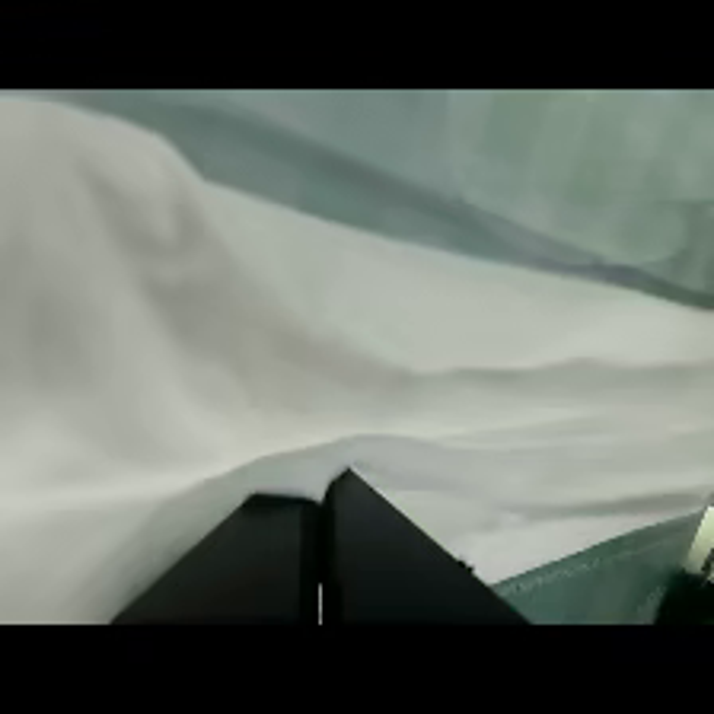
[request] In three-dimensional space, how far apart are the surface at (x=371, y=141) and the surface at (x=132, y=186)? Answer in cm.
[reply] About 9.2 centimeters apart.
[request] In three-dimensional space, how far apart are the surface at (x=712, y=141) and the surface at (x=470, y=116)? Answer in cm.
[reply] About 23.4 centimeters apart.
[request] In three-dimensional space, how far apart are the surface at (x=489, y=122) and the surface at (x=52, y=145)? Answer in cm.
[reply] About 17.6 centimeters apart.
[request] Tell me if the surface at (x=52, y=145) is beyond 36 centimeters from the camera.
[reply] no
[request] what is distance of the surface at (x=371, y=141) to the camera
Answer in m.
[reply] Approximately 0.256 meters.
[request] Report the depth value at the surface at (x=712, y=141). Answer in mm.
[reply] It's roughly 444 millimeters from the lens.
